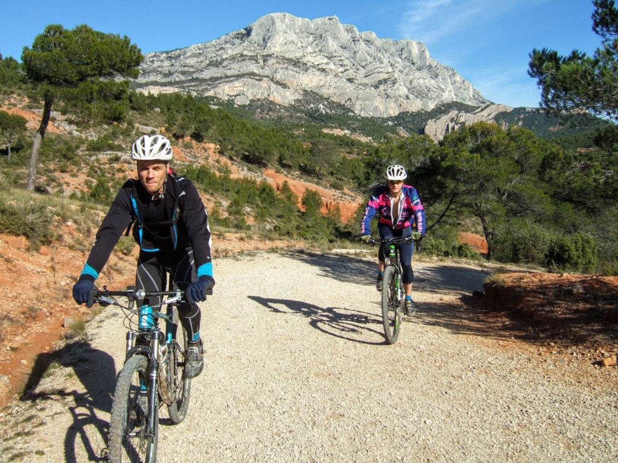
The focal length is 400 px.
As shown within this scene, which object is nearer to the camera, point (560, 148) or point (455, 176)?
point (560, 148)

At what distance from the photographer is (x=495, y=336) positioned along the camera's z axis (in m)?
5.45

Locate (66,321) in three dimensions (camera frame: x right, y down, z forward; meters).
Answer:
(-3.32, 1.23, 5.50)

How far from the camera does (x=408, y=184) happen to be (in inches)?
738

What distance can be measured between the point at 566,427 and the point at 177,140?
37381 mm

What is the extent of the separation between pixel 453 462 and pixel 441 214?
18.5 m

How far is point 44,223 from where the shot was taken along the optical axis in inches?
305

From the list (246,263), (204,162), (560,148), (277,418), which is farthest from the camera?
(204,162)

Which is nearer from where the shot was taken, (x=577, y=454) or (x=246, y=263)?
(x=577, y=454)

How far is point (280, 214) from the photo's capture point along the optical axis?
28531 millimetres

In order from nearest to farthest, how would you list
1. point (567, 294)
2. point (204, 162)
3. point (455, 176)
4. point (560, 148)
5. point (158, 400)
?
point (158, 400)
point (567, 294)
point (560, 148)
point (455, 176)
point (204, 162)

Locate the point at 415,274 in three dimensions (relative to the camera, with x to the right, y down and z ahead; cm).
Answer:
(310, 124, 1166)

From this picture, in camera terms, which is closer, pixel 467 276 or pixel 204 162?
pixel 467 276

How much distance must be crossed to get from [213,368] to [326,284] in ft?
16.2

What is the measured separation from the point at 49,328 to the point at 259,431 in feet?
13.0

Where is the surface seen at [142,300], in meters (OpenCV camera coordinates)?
(-1.04, 0.43, 2.49)

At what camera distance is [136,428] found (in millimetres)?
2289

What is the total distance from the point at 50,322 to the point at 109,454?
14.5 ft

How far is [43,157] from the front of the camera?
22688 millimetres

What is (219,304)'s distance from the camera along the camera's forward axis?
22.0 feet

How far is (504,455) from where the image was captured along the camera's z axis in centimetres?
275

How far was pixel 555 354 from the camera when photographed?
459 centimetres

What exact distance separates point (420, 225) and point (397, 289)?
2.92 ft
